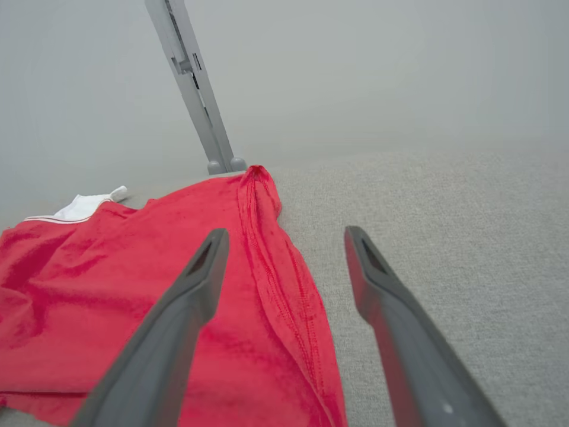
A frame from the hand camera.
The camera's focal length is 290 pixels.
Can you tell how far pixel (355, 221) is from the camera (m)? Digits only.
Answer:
0.308
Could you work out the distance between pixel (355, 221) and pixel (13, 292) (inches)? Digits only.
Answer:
14.2
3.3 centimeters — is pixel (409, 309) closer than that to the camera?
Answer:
No.
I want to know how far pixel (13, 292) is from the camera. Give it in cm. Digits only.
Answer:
28.1
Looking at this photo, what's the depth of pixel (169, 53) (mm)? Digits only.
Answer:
636
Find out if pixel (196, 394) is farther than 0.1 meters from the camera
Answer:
Yes.
